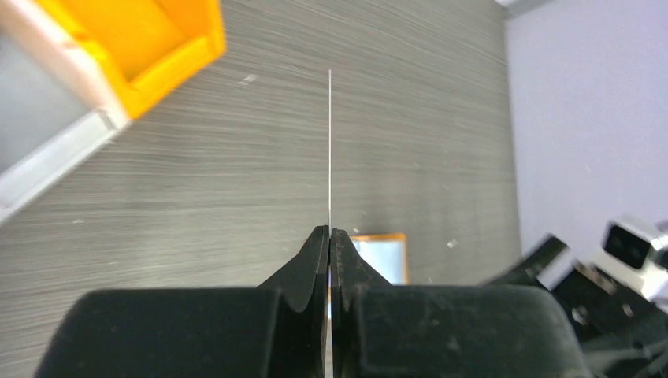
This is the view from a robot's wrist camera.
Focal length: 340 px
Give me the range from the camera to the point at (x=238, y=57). 38.9 cm
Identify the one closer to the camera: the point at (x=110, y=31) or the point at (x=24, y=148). the point at (x=24, y=148)
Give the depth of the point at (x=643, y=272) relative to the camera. 32.2 cm
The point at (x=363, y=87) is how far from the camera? 51.0 cm
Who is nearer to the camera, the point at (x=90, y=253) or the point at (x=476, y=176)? the point at (x=90, y=253)
